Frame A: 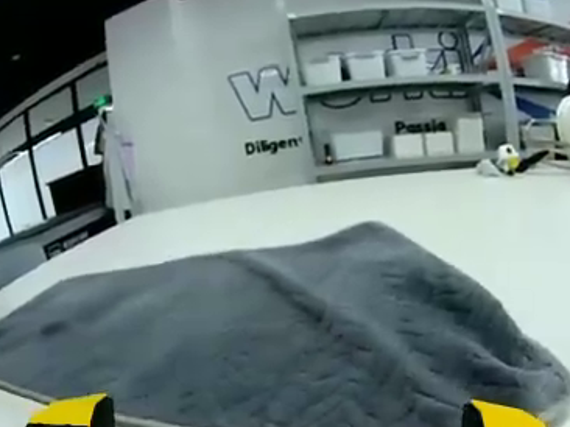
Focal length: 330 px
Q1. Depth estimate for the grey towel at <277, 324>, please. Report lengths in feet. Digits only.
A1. 0.9

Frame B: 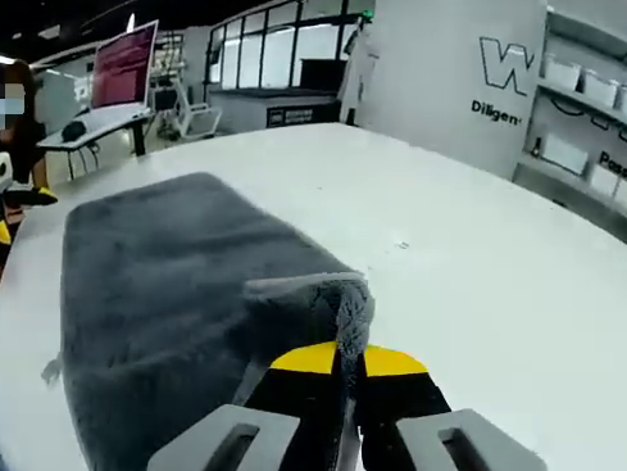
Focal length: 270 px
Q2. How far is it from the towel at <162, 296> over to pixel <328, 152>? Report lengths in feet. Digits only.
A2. 1.9

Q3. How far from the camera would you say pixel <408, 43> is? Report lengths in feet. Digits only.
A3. 6.5

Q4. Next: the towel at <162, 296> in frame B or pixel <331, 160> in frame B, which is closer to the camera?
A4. towel at <162, 296> in frame B

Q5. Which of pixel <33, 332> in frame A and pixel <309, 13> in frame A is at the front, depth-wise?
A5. pixel <33, 332> in frame A

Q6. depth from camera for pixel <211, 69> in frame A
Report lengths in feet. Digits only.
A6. 8.9

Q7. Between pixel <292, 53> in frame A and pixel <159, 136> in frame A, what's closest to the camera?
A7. pixel <292, 53> in frame A

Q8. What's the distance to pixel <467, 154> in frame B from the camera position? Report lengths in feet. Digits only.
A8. 7.0

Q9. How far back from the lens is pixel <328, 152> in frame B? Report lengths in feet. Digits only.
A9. 2.3

